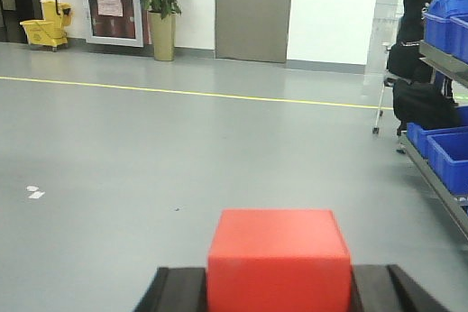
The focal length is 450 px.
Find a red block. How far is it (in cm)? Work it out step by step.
Position in the image: (279, 273)
Edge pixels: (207, 294), (349, 294)
Size in the image = 349 − 207 = 142 px
Real size ≈ 3.3 cm
Distance = focal length × real size ÷ size in the image = 450 × 3.3 ÷ 142 = 10.5 cm
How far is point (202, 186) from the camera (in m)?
2.329
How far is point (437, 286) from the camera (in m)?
1.700
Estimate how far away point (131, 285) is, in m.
1.593
